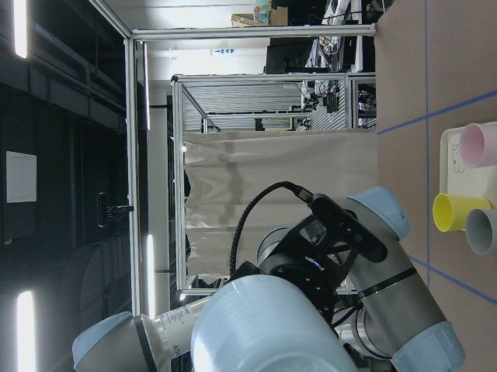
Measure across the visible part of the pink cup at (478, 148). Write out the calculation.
True span ~ 7.0 cm
Edge pixels: (478, 124), (478, 166)
Span in pixels = 166 - 124 = 42 px
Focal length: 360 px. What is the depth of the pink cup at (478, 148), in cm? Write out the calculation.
Distance from the camera = focal length * true span / span in pixels = 360 * 7.0 / 42 = 60.0 cm
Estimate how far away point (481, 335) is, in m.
0.729
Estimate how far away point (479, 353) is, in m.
0.733
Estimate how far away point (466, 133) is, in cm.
63.5
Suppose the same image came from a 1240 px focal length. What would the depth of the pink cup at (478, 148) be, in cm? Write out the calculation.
Distance from the camera = focal length * true span / span in pixels = 1240 * 7.0 / 42 = 206.7 cm
